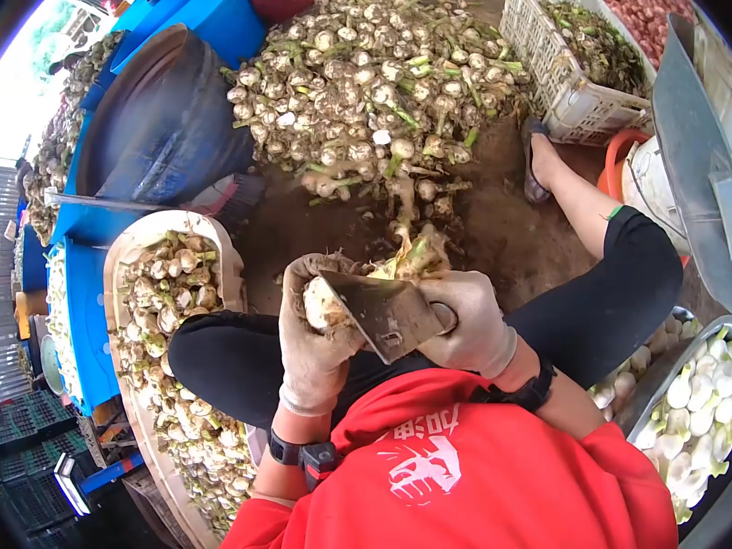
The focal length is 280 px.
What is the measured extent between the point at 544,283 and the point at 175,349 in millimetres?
804

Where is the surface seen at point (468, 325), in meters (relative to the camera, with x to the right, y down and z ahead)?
(0.082, 0.040, 0.211)

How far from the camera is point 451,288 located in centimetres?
21.9

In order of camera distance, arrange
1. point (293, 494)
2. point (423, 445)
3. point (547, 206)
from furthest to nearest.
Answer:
point (547, 206), point (293, 494), point (423, 445)

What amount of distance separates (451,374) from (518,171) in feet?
1.89

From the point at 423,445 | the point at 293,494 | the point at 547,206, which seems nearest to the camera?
the point at 423,445

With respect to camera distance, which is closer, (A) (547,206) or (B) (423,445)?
(B) (423,445)

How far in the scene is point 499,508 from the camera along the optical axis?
131mm

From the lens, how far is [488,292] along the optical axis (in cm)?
21.8

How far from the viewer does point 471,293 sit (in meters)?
0.21

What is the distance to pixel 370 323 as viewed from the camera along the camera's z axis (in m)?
0.12

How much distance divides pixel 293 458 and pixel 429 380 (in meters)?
0.20

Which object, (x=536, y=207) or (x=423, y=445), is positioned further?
(x=536, y=207)

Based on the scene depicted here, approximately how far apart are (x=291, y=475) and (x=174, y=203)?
2.338ft

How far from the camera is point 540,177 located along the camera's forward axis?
542 mm

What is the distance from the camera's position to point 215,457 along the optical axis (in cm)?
54.6

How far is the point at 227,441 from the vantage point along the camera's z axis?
511 millimetres

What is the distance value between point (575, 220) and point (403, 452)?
20.24 inches

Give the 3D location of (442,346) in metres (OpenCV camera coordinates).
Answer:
(0.063, 0.059, 0.220)

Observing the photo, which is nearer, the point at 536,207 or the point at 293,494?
the point at 293,494

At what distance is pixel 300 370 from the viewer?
0.22 meters

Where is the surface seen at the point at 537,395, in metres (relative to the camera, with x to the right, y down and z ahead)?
(0.171, 0.119, 0.222)

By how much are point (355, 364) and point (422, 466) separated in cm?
23.6
